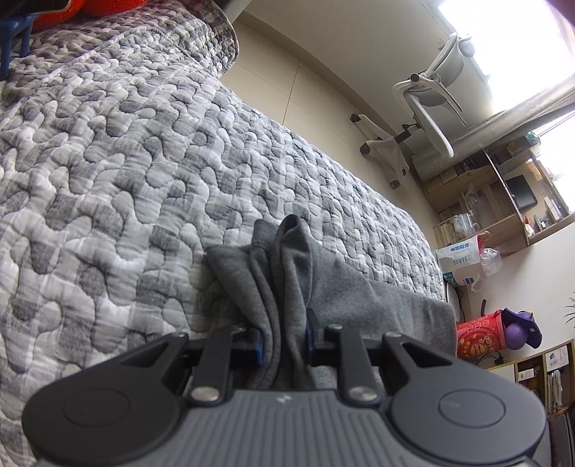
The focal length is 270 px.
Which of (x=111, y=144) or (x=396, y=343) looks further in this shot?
(x=111, y=144)

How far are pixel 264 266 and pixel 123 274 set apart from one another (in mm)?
75

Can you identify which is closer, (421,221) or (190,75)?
(190,75)

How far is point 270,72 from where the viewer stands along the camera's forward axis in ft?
4.008

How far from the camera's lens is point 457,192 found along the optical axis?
196.6 cm

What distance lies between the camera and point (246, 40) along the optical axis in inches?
48.67

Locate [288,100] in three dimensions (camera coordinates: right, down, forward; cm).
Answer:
(2.3, -76.5, 119.4)

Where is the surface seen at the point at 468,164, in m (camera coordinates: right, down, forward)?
(1.583, -0.758, 1.804)

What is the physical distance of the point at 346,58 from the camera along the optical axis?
153.1 cm

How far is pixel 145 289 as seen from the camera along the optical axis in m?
0.127

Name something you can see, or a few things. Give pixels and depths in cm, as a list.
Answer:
- grey garment (323, 287): 15.8 cm

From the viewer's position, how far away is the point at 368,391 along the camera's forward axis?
0.061 m

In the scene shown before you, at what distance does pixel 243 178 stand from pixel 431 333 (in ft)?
0.769

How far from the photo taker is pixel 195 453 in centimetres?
4.0

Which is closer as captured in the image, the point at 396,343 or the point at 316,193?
the point at 396,343

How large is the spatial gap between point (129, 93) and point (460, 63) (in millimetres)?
2024

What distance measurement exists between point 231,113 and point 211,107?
2.4 centimetres

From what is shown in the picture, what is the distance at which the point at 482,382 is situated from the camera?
5.3 cm
